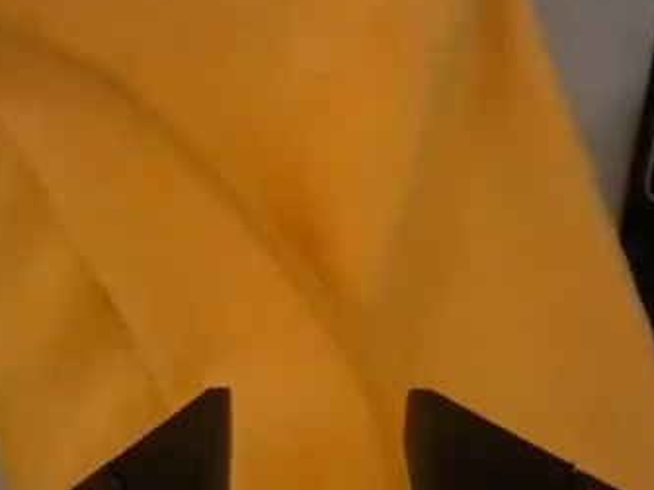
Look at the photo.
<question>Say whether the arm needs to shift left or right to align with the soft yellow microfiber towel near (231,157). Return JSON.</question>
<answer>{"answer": "left"}</answer>
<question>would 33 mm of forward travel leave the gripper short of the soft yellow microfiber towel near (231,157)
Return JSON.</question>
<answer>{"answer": true}</answer>
